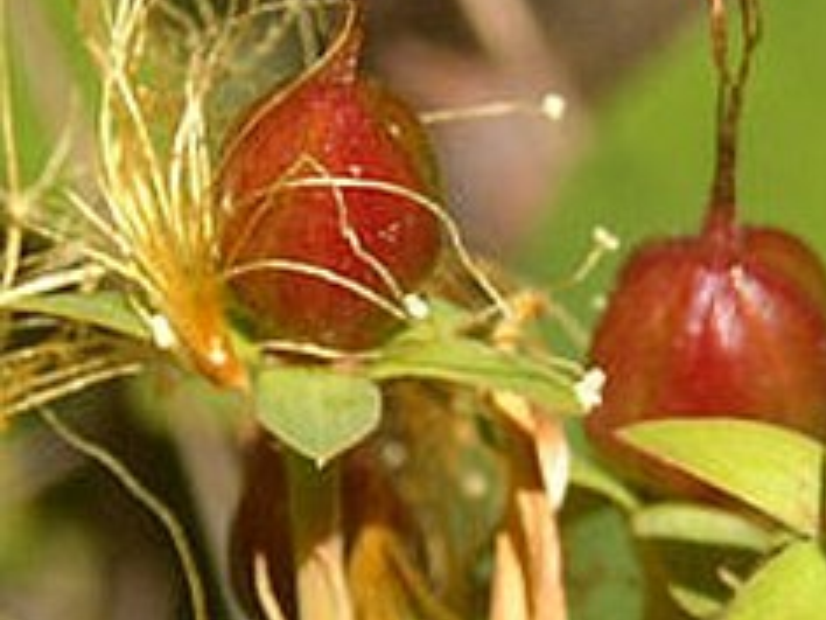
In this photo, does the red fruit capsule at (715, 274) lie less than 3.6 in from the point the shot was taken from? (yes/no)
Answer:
No.
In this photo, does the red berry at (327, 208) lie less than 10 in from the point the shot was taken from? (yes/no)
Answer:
Yes.
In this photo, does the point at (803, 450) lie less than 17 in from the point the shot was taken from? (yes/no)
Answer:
Yes.
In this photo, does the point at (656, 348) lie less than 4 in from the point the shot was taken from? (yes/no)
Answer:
No.
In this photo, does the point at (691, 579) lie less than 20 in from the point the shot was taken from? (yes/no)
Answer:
Yes.
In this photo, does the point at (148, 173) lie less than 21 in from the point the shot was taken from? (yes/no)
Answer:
Yes.
